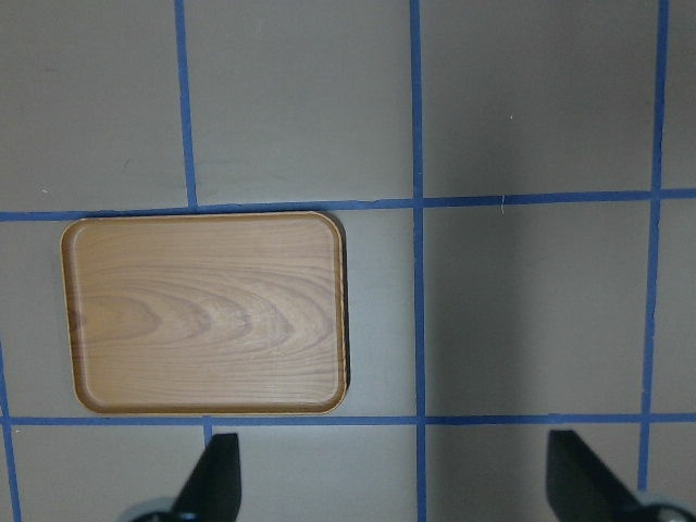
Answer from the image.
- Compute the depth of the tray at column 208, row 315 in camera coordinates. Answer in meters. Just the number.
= 0.555
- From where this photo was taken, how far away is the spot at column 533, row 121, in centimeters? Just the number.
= 51.2
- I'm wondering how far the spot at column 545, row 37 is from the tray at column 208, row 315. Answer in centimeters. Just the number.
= 45.5
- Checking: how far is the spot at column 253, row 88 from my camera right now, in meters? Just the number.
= 0.525
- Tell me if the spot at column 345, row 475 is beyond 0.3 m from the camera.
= Yes
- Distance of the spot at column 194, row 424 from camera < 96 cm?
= Yes
